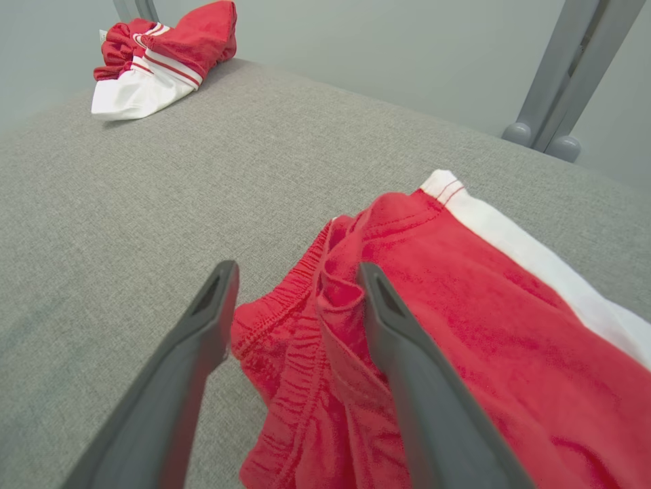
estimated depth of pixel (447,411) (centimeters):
6.6
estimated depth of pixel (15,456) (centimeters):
15.2
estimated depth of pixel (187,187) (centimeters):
26.1
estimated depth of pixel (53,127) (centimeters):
34.9
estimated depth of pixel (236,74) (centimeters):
40.9
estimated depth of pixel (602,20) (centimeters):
42.7
